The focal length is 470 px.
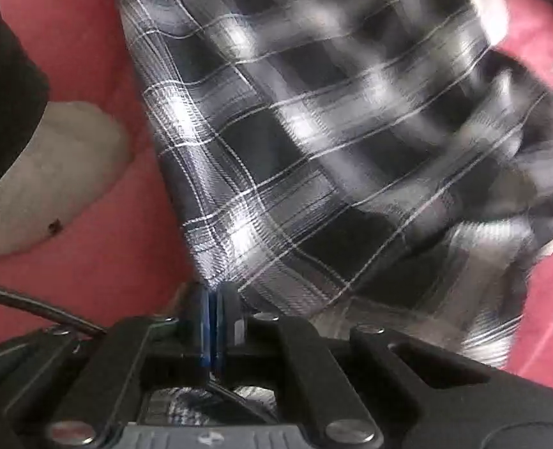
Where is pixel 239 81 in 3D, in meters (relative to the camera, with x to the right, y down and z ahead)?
(-0.015, -0.063, 0.202)

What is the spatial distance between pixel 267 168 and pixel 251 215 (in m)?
0.02

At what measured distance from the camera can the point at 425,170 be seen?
0.21 metres

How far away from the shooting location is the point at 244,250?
18.1 centimetres

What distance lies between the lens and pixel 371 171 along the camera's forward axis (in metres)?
0.21

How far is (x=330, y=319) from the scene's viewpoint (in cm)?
18.3

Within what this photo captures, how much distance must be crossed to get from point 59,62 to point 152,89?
0.178 ft

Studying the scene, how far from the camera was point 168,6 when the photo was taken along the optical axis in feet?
0.69

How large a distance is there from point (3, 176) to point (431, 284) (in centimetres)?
18.3

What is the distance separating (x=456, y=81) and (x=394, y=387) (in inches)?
8.24

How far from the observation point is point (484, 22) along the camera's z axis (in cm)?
26.4

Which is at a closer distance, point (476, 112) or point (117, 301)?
point (117, 301)

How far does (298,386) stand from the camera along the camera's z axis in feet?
0.23

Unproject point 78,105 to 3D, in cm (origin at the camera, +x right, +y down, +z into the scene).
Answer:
(-8.6, -5.1, 18.9)

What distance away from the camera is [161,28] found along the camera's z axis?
20.2cm

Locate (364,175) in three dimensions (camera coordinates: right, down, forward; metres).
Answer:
(0.039, -0.021, 0.205)

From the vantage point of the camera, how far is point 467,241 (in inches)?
7.69

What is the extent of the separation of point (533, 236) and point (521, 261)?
1.8 cm

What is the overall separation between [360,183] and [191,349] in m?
0.13
